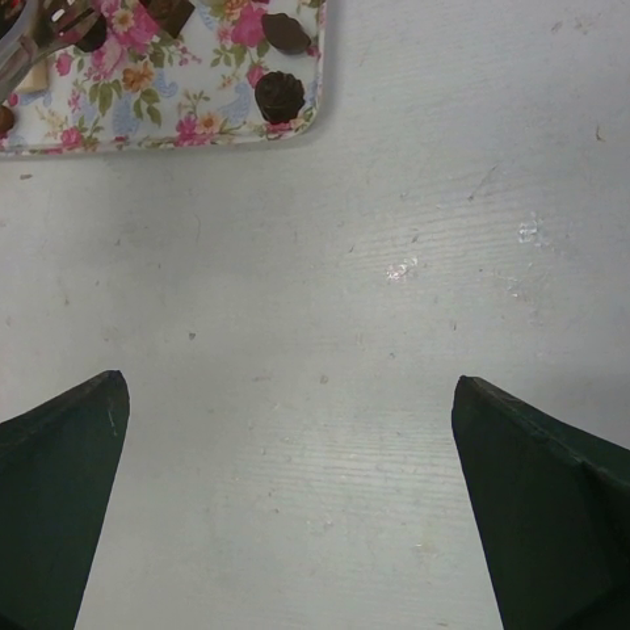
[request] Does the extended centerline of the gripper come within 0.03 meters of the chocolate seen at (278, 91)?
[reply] no
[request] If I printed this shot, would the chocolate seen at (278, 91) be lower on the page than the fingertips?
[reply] No.
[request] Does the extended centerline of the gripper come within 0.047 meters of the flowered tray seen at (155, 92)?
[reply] no
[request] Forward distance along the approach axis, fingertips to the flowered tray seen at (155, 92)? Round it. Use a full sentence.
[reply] In the pointing direction, the distance still to close between the jaws and the flowered tray seen at (155, 92) is 27 centimeters.
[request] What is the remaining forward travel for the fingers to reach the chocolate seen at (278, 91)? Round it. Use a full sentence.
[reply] For the fingertips to be even with the chocolate seen at (278, 91), the arm must advance 23 centimeters.
